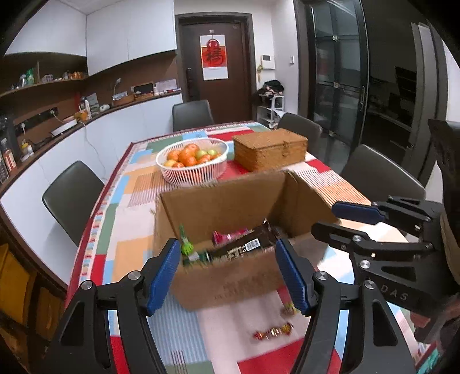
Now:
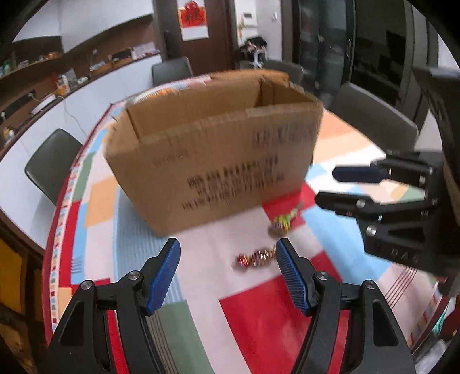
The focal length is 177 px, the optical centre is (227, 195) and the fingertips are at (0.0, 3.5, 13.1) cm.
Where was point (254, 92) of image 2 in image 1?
[280, 182]
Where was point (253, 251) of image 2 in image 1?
[267, 329]
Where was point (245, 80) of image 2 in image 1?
[272, 173]
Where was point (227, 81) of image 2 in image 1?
[255, 173]
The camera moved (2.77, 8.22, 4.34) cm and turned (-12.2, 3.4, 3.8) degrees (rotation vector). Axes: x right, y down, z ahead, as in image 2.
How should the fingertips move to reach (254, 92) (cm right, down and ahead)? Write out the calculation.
In image 1: (280, 182)
Lens distortion: too large to triangulate
Estimated depth ≈ 26.2 cm
Right of the camera ≈ 4.6 cm
Down from the camera ≈ -17.6 cm
From the fingertips = (right, down, depth) - fingertips = (4.6, -17.6, 26.2) - (0.0, 3.5, 13.1) = (4.6, -21.1, 13.1) cm
If I closed now, would that point be between the fingertips? no
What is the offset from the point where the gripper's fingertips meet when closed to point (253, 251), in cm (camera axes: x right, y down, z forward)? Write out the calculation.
In image 1: (267, 329)
Lens distortion: too large to triangulate
Estimated depth ≈ 21.8 cm
Right of the camera ≈ 3.3 cm
Down from the camera ≈ 7.1 cm
From the fingertips = (right, down, depth) - fingertips = (3.3, 7.1, 21.8) - (0.0, 3.5, 13.1) = (3.3, 3.6, 8.7) cm
If I closed now, would that point be between the fingertips? no
